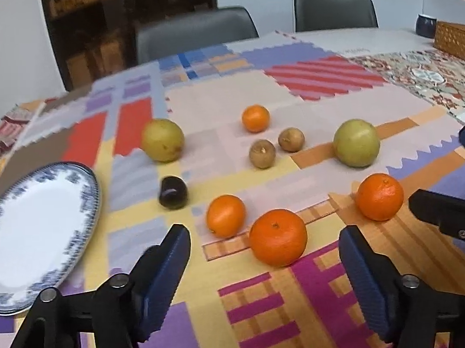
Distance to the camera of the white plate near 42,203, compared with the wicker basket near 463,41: closer.
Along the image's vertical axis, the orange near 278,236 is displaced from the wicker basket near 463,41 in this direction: down.
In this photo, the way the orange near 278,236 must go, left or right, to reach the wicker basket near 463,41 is right.
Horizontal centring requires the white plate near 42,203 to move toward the right.
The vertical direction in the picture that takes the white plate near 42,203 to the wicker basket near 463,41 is up.
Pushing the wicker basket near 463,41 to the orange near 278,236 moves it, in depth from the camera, closer
